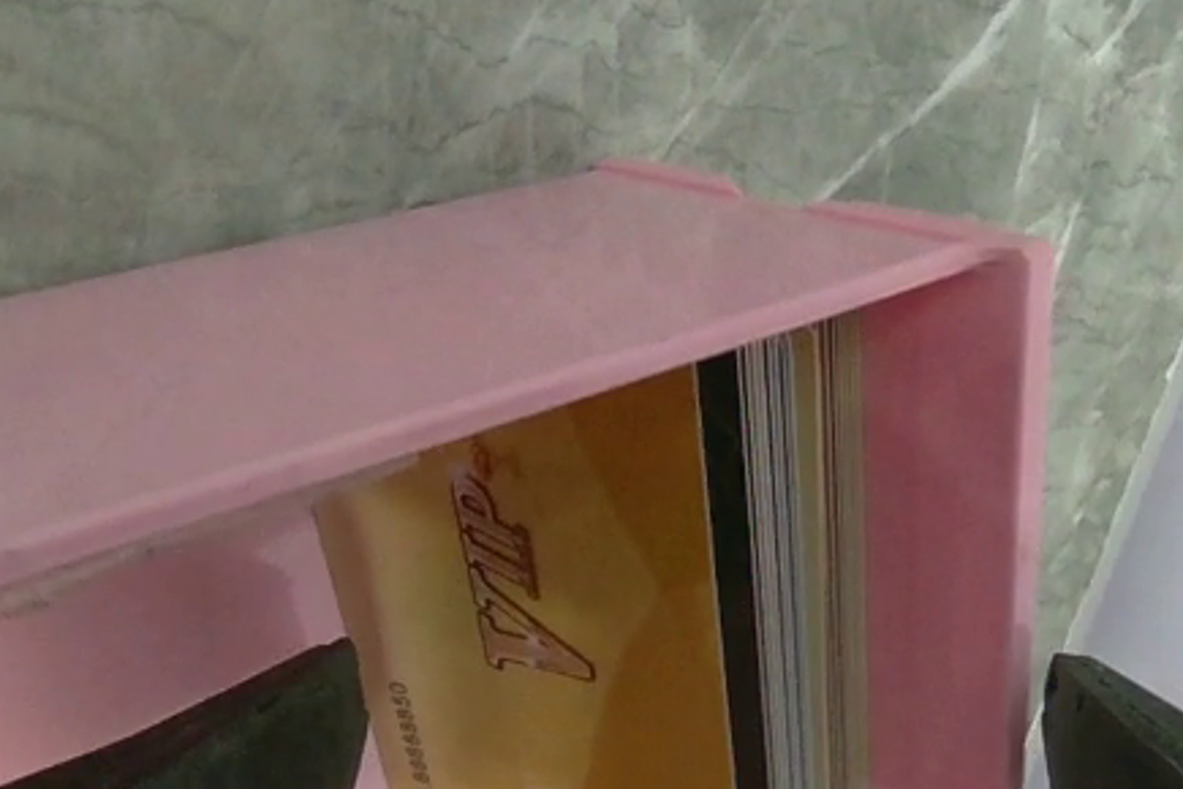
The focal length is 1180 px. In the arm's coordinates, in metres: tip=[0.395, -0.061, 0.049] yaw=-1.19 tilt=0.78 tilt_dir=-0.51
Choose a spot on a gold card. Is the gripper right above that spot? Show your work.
Gold card: pixel (547, 673)
Spot straight below the gripper: (696, 679)
Gap right in the image ≈ -0.017 m
Gap up in the image ≈ 0.004 m
Image right, in the arm's axes = (cos(yaw), sin(yaw)) = (cos(-1.19), sin(-1.19)) = (0.372, -0.928)
Image up, in the arm's axes = (-sin(yaw), cos(yaw)) = (0.928, 0.372)
Move = gap right · image right + gap up · image up = -0.017 · (0.372, -0.928) + 0.004 · (0.928, 0.372) = (-0.003, 0.017) m
New position = tip + move = (0.395, -0.061) + (-0.003, 0.017) = (0.392, -0.044) m
Distance to move = √((-0.003)² + 0.017²) = 0.017 m
Lined up (within 0.02 m)? 0.017 < 0.02, so yes
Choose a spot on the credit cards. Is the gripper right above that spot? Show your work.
Credit cards: pixel (779, 618)
Spot straight below the gripper: (696, 679)
Gap right in the image ≈ 0.001 m
Gap up in the image ≈ 0.014 m
Image right, in the arm's axes = (cos(yaw), sin(yaw)) = (cos(-1.19), sin(-1.19)) = (0.372, -0.928)
Image up, in the arm's axes = (-sin(yaw), cos(yaw)) = (0.928, 0.372)
Move = gap right · image right + gap up · image up = 0.001 · (0.372, -0.928) + 0.014 · (0.928, 0.372) = (0.013, 0.004) m
New position = tip + move = (0.395, -0.061) + (0.013, 0.004) = (0.408, -0.057) m
Distance to move = √(0.013² + 0.004²) = 0.014 m
Lined up (within 0.02 m)? 0.014 < 0.02, so yes
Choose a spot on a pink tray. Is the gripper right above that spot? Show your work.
Pink tray: pixel (112, 442)
Spot straight below the gripper: (696, 679)
Gap right in the image ≈ -0.060 m
Gap up in the image ≈ 0.047 m
Image right, in the arm's axes = (cos(yaw), sin(yaw)) = (cos(-1.19), sin(-1.19)) = (0.372, -0.928)
Image up, in the arm's axes = (-sin(yaw), cos(yaw)) = (0.928, 0.372)
Move = gap right · image right + gap up · image up = -0.060 · (0.372, -0.928) + 0.047 · (0.928, 0.372) = (0.021, 0.073) m
New position = tip + move = (0.395, -0.061) + (0.021, 0.073) = (0.416, 0.012) m
Distance to move = √(0.021² + 0.073²) = 0.076 m
Lined up (within 0.02 m)? 0.076 ≥ 0.02, so no
